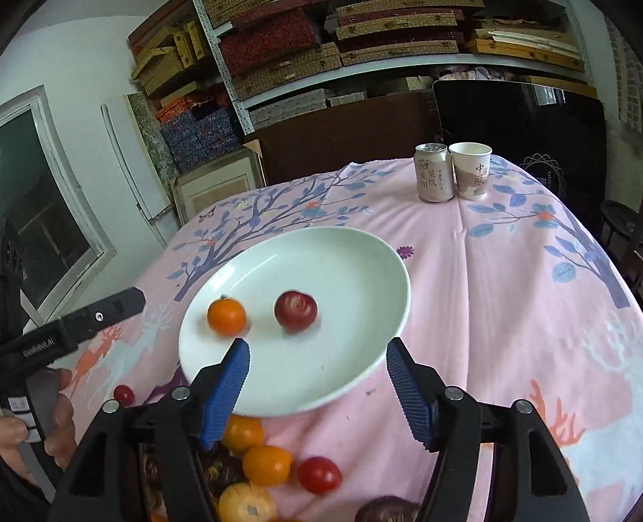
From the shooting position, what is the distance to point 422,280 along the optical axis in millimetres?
269

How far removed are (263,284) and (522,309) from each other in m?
0.304

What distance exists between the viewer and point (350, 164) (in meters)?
0.646

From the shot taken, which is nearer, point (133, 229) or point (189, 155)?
point (133, 229)

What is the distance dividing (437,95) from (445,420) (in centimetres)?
113.1

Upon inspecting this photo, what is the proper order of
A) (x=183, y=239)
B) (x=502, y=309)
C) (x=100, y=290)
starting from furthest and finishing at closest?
(x=100, y=290)
(x=183, y=239)
(x=502, y=309)

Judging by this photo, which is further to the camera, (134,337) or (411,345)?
(134,337)

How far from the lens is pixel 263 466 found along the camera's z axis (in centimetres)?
13.3

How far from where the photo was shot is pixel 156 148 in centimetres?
129.6

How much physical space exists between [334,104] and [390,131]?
30.0 centimetres

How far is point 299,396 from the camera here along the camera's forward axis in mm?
190

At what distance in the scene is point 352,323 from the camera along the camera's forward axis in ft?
0.806

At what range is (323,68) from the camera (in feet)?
3.029

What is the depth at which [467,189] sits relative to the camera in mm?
361

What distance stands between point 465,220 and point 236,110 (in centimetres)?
125.2

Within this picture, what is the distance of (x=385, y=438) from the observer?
152 mm

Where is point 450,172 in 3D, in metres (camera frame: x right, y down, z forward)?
(0.206, -0.144, 0.364)

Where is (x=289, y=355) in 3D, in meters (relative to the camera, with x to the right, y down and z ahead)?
(-0.031, 0.090, 0.235)

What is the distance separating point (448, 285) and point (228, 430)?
0.819ft

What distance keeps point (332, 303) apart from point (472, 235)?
0.672ft

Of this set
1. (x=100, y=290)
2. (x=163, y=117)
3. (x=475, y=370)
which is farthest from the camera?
(x=163, y=117)

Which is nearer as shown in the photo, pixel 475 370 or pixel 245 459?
pixel 245 459

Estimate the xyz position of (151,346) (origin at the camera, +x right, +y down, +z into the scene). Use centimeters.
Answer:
(-25.2, 12.2, 30.7)
